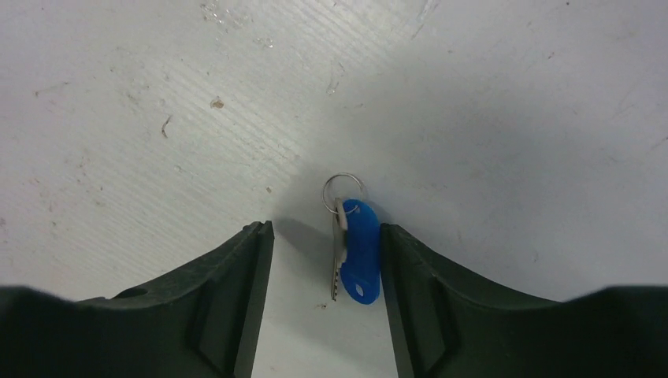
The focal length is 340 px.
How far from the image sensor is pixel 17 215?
184 millimetres

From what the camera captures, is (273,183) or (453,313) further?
(273,183)

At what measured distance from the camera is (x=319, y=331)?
17.5 cm

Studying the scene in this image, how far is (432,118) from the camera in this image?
133 mm

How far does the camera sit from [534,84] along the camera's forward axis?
4.88 inches

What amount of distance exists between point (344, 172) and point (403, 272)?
55 mm

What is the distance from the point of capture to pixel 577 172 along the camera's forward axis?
5.16 inches

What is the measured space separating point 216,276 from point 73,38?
0.14 metres

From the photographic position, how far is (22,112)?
0.534ft

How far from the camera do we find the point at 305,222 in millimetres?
157

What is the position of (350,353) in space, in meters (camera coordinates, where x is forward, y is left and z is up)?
(0.176, -0.010, -0.085)

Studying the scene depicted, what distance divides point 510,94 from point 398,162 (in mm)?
49

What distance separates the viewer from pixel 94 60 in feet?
0.49

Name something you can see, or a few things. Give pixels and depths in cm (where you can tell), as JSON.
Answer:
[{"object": "small wire ring", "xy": [343, 188]}, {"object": "blue-headed key", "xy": [360, 253], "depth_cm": 15.0}]

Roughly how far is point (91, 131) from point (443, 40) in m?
0.16

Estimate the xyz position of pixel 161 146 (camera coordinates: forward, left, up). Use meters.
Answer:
(0.157, 0.078, 0.019)

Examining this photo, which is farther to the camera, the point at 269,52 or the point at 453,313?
the point at 269,52

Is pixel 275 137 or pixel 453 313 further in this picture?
pixel 275 137
